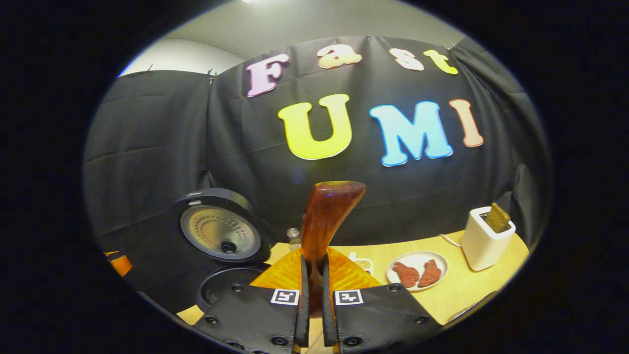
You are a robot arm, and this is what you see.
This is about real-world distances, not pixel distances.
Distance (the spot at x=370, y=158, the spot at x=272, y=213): 56 cm
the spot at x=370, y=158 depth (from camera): 65 cm
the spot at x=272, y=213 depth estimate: 77 cm
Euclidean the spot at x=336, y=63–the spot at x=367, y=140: 55 cm
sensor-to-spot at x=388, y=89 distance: 59 cm
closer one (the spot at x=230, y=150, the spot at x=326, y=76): the spot at x=326, y=76
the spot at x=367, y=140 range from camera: 65 cm
